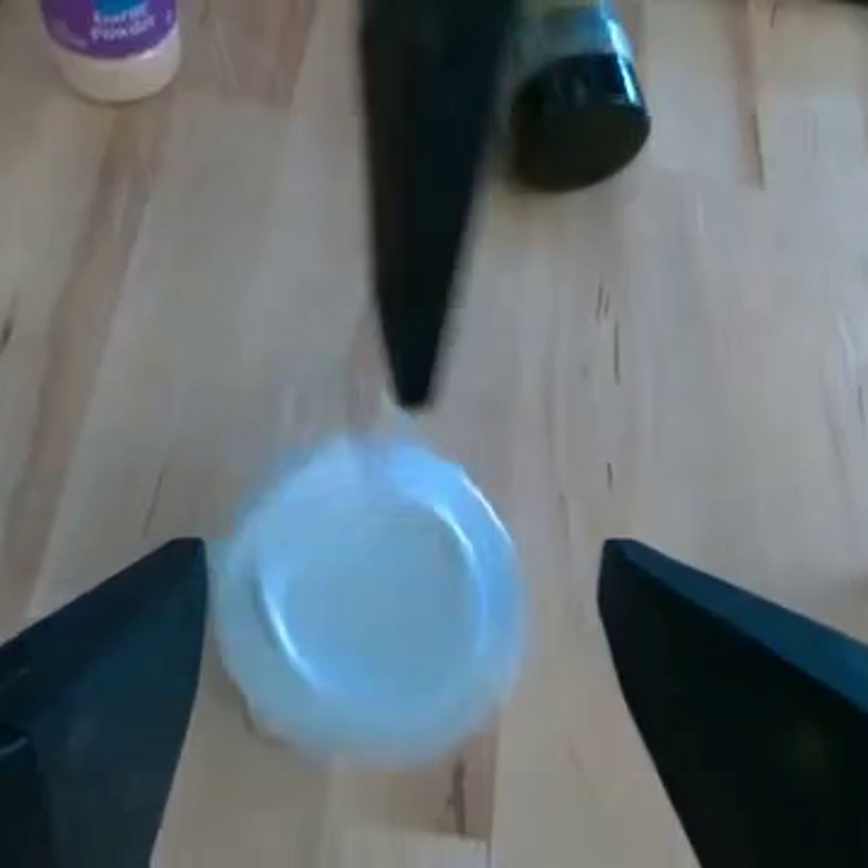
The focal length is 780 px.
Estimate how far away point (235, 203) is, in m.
0.270
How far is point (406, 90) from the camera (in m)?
0.085
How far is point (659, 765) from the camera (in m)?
0.090
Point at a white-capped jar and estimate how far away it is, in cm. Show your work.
Position in the image: (138, 59)
Opposite edges: (54, 50), (179, 50)
Apparent size = 179 - 54 = 125 px
Real size ≈ 4.3 cm
Distance from the camera = focal length · real size / apparent size = 780 · 4.3 / 125 = 26.8 cm
